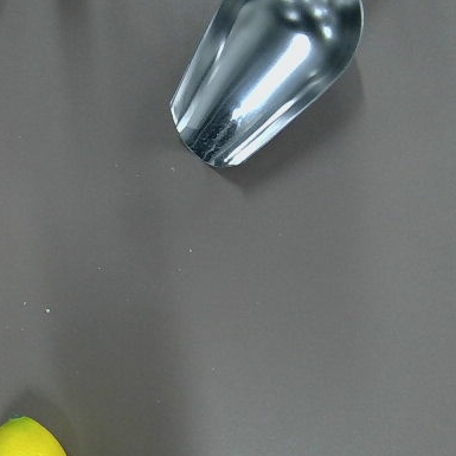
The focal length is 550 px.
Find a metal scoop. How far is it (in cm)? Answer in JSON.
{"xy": [281, 38], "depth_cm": 38.4}
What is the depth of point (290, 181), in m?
0.399
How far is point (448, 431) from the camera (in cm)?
36.8
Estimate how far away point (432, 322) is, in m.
0.375
